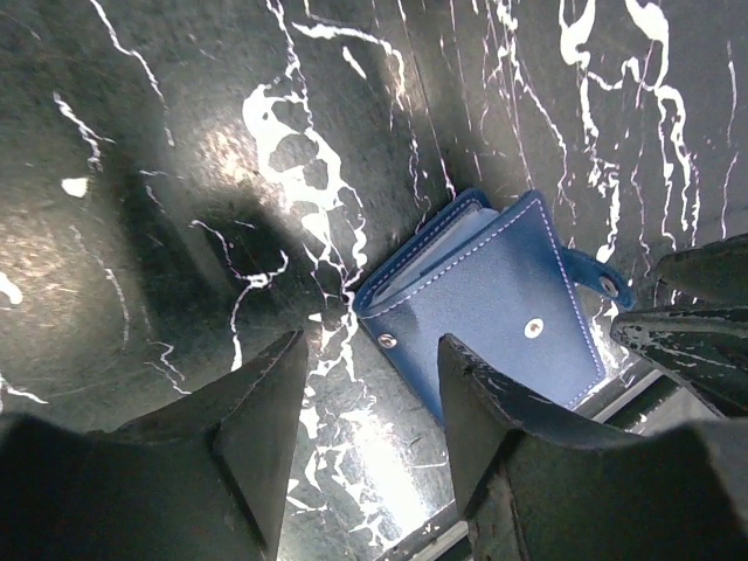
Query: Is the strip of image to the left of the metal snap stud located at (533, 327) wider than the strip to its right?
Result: yes
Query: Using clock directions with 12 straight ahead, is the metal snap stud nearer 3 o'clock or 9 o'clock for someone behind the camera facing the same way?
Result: 3 o'clock
